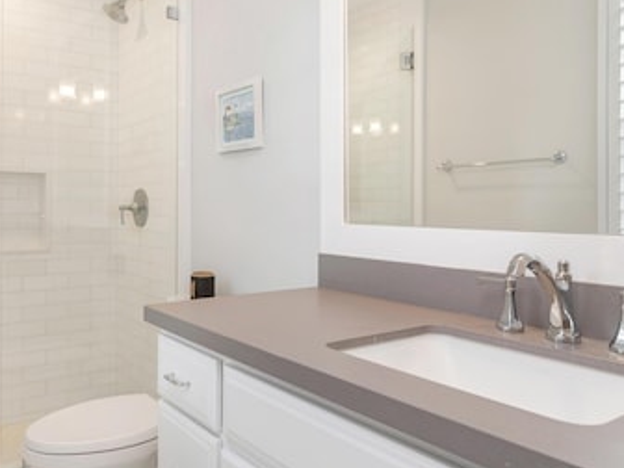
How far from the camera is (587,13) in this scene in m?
1.15

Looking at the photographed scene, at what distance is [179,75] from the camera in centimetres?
237

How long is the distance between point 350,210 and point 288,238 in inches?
11.5

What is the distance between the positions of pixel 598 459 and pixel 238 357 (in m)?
0.56

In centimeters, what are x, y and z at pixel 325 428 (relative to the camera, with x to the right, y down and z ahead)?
(1, 29, 81)

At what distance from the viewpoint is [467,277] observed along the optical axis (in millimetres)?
1307

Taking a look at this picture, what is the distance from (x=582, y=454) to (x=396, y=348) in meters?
0.56

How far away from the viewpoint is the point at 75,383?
2.32m

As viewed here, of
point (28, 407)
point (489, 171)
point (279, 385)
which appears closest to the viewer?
point (279, 385)

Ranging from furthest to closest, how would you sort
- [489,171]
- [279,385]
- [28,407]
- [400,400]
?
[28,407] > [489,171] > [279,385] > [400,400]

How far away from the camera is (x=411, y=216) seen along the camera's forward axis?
1463 millimetres

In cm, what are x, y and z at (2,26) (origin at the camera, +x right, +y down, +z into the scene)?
(-161, -108, 253)

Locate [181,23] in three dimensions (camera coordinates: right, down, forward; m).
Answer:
(-0.61, -0.97, 2.35)

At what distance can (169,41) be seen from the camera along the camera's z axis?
94.5 inches

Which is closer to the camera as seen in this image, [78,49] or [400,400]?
[400,400]

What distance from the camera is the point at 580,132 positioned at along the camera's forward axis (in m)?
1.17

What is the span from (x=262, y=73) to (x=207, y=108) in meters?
0.41

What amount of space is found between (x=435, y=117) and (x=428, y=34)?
22 centimetres

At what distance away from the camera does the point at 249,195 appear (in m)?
1.99

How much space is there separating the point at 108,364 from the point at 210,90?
1.36 metres

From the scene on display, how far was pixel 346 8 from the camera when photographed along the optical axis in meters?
1.60

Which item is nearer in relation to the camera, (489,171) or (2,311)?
(489,171)

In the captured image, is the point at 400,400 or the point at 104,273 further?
the point at 104,273
